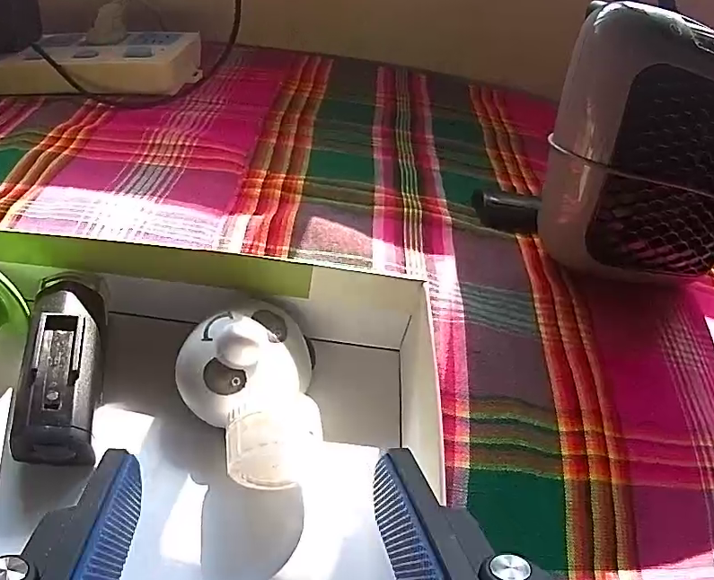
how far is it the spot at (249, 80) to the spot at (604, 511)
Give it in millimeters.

354 mm

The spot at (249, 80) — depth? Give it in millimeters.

382 mm

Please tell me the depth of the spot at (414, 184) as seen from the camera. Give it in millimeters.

300 mm

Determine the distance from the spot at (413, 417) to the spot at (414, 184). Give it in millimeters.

166 mm

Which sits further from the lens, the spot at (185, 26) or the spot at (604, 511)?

the spot at (185, 26)

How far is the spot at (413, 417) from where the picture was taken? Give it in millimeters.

166 mm

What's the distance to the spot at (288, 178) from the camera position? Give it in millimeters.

283 mm

